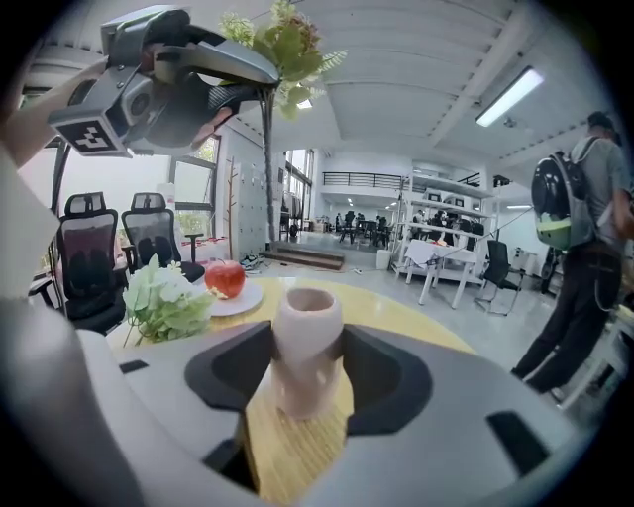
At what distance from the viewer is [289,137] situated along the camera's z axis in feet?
9.672

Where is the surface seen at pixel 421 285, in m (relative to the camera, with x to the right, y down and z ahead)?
(1.832, 0.550, 2.082)

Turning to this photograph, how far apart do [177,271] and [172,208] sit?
2.176 m

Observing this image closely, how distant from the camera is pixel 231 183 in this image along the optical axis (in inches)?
70.10

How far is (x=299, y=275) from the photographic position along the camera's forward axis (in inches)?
93.31

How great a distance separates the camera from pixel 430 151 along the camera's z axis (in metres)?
2.305

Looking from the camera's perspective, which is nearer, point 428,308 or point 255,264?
point 428,308

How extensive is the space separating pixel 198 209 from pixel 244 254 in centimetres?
123.9

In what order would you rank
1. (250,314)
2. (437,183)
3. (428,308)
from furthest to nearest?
1. (437,183)
2. (428,308)
3. (250,314)

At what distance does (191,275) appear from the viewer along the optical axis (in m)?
0.988

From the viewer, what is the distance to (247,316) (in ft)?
0.804

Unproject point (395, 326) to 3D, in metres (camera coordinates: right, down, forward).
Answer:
(0.165, 0.142, 0.246)

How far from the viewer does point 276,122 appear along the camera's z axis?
2.394 meters

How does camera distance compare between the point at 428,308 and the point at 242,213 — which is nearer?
the point at 428,308

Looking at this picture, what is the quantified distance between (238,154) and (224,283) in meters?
3.319

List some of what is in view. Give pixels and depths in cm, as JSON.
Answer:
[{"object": "empty vase", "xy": [304, 347], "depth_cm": 7.5}]

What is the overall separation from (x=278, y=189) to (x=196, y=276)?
3.357m

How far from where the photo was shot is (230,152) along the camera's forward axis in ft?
7.798
